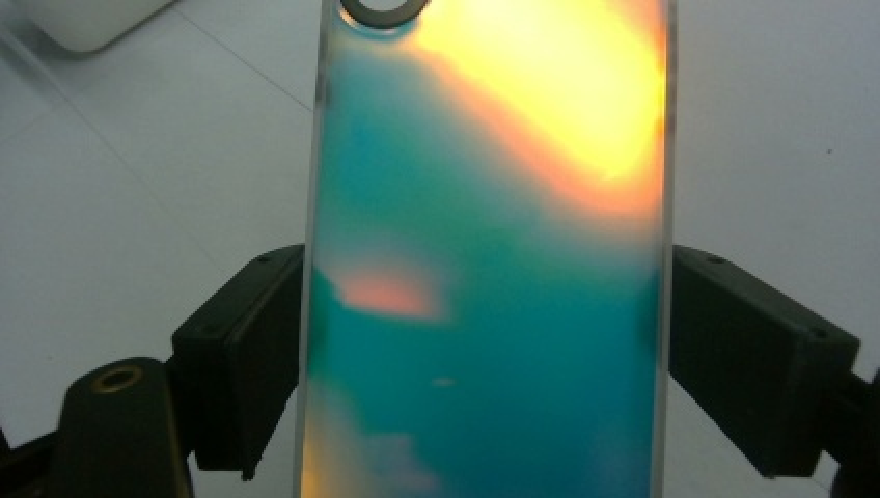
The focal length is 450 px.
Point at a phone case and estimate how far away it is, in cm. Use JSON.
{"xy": [488, 258], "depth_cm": 8.2}
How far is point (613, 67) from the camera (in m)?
0.083
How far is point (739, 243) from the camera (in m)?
0.187
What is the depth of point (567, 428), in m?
0.081
